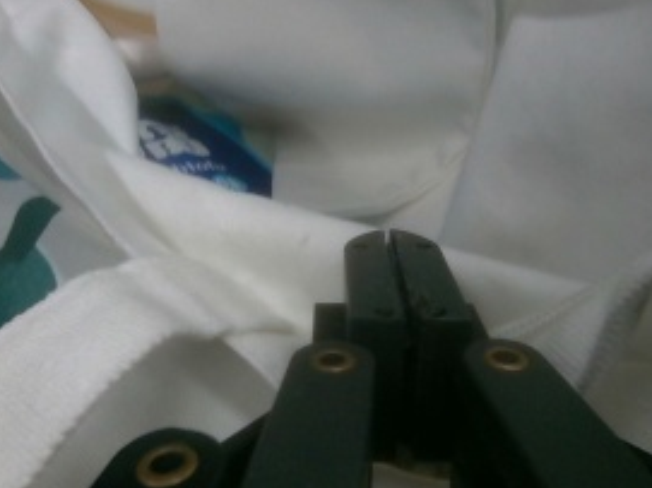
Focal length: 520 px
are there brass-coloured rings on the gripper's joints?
yes, there are brass-coloured rings on them.
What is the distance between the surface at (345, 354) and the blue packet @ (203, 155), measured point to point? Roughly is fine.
Close to 189 millimetres.
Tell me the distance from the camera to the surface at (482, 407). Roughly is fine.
Close to 61 millimetres.
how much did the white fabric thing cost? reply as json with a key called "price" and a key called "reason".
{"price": null, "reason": "can't tell the price from a photo"}
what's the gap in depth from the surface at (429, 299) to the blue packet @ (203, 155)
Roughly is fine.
The blue packet @ (203, 155) is farther by 161 millimetres.
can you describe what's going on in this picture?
a dark gripper with its jaws together is pointing at some white fabric that looks like an open bag. there's a blue item with white print partly showing behind the fabric, and a bit of teal pattern at the left edge. the picture is a little blurry.
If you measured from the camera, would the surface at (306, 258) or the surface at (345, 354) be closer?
The surface at (345, 354) is closer.
